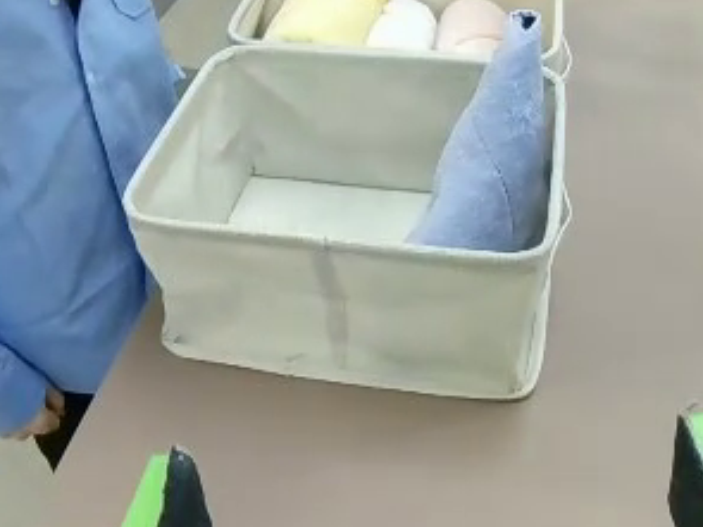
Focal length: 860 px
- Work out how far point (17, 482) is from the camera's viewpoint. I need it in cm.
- Point (17, 482) sits about 154.1 cm away.
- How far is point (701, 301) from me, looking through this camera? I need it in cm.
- Looks like 64.7 cm.
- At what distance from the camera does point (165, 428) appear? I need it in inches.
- 23.1 in.
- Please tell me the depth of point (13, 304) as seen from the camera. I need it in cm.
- It's 76.9 cm away.
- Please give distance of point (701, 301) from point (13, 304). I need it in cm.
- They're about 60.7 cm apart.
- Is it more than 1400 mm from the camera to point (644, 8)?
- No
